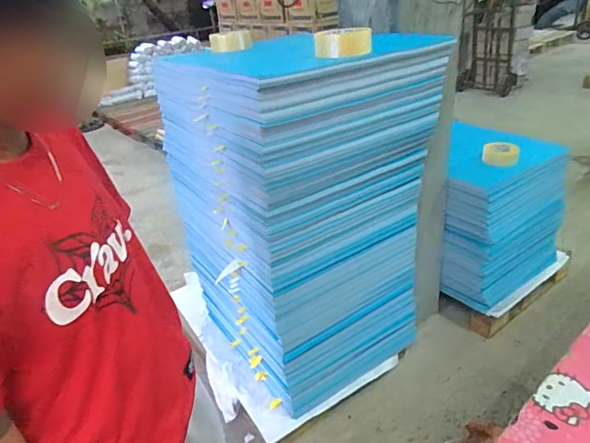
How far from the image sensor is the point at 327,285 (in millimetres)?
1368

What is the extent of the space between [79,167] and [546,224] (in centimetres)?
184.4

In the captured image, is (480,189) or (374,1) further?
(480,189)

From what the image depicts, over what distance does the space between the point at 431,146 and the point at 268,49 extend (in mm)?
712

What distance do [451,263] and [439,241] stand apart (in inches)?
4.47

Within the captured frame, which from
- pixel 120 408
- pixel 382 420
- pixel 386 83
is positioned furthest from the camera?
pixel 382 420

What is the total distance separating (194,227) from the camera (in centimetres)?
165.0

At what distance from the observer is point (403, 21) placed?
1.266m

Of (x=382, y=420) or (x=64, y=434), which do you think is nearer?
(x=64, y=434)

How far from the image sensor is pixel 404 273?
59.89 inches

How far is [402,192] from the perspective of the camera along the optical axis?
4.485ft

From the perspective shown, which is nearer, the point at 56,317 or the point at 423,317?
the point at 56,317

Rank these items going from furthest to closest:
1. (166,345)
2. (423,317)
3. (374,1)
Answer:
(423,317) > (374,1) > (166,345)

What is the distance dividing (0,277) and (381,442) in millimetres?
1343

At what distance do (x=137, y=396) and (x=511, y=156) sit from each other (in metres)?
1.617

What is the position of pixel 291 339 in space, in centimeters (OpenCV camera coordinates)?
(-1.0, 36.1, 133.9)

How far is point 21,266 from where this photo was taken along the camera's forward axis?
557mm

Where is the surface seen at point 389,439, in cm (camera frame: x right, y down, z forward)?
(32.7, 75.2, 150.3)

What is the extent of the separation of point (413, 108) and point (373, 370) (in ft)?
3.182

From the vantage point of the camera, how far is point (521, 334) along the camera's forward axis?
6.038 ft

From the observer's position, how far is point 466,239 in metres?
1.767

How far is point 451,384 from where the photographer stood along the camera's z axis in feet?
5.532

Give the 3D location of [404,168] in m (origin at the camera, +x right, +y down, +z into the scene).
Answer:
(0.332, -0.162, 1.315)
